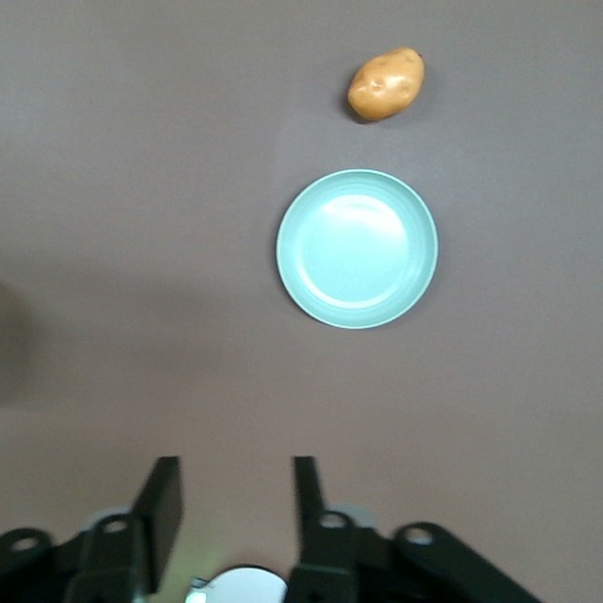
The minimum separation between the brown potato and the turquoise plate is 5.7 centimetres.
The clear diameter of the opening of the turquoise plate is 18.2 centimetres.
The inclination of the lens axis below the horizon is 80°.
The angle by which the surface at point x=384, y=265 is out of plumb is 88°.
